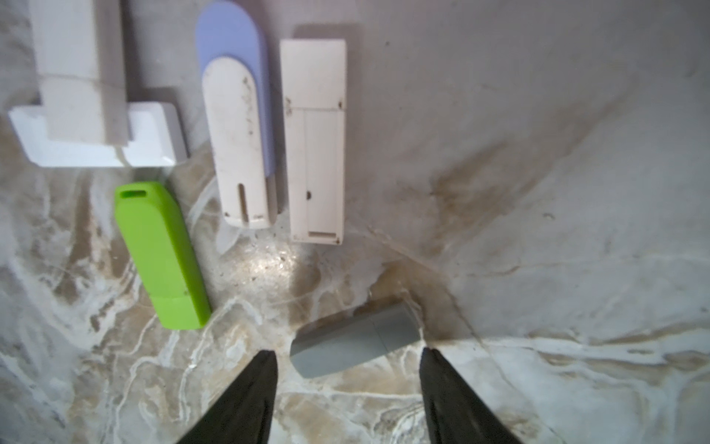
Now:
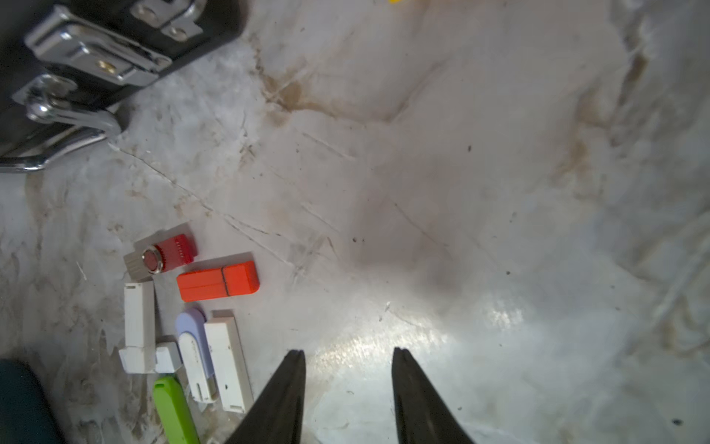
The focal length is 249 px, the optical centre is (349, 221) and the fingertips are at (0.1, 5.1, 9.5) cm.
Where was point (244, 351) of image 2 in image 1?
[359, 127]
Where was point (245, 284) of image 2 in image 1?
out of view
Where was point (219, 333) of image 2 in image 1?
[325, 66]
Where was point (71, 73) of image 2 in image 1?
out of view
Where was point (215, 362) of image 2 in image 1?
[291, 140]
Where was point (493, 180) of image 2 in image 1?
out of view
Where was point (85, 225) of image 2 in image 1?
out of view
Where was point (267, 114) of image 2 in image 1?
out of view
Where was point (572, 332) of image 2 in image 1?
out of view
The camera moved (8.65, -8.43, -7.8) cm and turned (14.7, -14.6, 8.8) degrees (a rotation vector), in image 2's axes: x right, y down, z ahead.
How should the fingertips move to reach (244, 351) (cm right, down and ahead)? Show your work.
Match in image 1: (359, 127)
Lens distortion: small
Without the rotation = (359, 127) rotated by (-14.7, 14.6, -8.8) degrees = (412, 188)
Parallax in x = 412 − 244 = 168 px
Pixels from centre = 412 − 349 = 63 px
Depth = (focal length × move right − pixels from centre × move ahead) / parallax = (249 × 8.65 − 63 × (-7.8)) / 168 = (2153.85 − (-491.4)) / 168 = 2645.25 / 168 = 15.7 cm
Right of the camera ≈ -6.7 cm
Down from the camera ≈ 7.6 cm
Offset = (right, down, depth) − fingertips = (-6.7, 7.6, 15.7) − (0.1, 5.1, 9.5) = (-6.8, 2.5, 6.2) cm
Would the fingertips close on that exact spot? no
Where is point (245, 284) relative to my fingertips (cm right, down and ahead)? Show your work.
Match in image 1: out of view, so can't triangulate
Depth by eye ≈ 14.0 cm
Right of the camera ≈ -5.9 cm
Down from the camera ≈ 3.3 cm
Offset = (right, down, depth) − fingertips = (-5.9, 3.3, 14.0) − (0.1, 5.1, 9.5) = (-6.0, -1.8, 4.5) cm
Would the fingertips close on that exact spot? no
